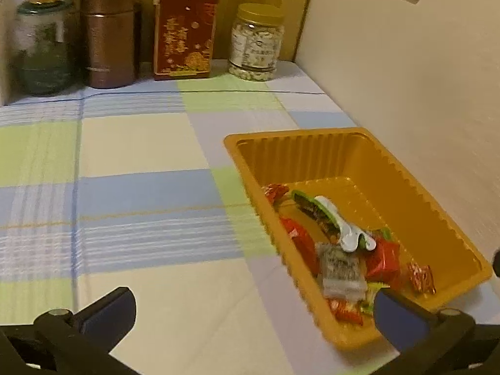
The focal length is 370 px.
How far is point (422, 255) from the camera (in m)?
0.398
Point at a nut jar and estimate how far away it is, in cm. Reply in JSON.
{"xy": [255, 41], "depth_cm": 63.6}
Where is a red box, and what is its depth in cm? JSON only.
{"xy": [184, 37], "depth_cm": 59.0}
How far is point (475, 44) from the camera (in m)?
0.377
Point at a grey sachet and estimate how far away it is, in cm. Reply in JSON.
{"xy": [341, 272], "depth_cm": 33.3}
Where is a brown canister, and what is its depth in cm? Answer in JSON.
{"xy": [111, 32], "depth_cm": 53.1}
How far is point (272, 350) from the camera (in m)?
0.302
